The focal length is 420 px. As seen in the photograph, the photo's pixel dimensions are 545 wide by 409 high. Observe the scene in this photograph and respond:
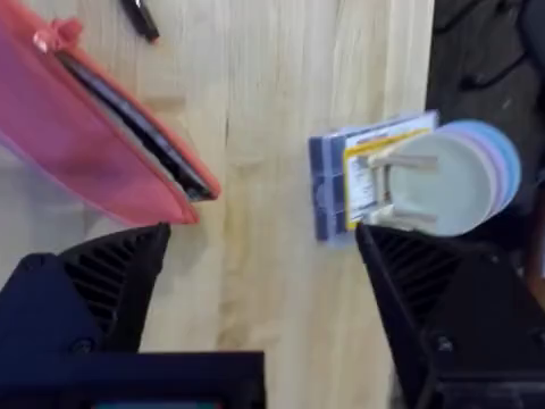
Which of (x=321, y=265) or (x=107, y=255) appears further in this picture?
(x=321, y=265)

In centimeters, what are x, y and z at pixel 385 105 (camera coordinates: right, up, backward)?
(14.6, 12.9, -54.2)

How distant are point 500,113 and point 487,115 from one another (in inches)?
5.36

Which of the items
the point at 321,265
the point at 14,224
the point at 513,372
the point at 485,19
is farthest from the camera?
the point at 485,19

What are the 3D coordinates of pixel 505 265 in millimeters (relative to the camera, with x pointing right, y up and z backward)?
(77, -20, -140)

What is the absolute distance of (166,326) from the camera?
410 mm

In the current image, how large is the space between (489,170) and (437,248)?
32.2 cm

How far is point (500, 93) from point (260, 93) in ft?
7.83

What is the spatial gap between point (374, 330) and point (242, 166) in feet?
1.10

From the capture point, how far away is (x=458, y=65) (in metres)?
2.09

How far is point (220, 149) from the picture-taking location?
1.352ft

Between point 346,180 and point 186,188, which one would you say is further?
point 346,180

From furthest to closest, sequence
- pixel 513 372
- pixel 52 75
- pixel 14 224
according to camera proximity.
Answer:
1. pixel 14 224
2. pixel 52 75
3. pixel 513 372

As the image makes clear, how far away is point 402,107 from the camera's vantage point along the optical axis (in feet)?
1.84

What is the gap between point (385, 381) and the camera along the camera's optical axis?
651 millimetres

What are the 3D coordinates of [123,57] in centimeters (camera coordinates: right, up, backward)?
(-12.6, 12.5, -34.5)

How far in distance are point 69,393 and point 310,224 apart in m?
0.42

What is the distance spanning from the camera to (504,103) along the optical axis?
2413 mm

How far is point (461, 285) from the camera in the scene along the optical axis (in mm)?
130

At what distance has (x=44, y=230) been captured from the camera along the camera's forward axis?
33.0 centimetres

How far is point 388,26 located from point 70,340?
53.0 cm

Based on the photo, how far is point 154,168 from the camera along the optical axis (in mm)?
297

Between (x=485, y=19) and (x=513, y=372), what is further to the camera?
(x=485, y=19)
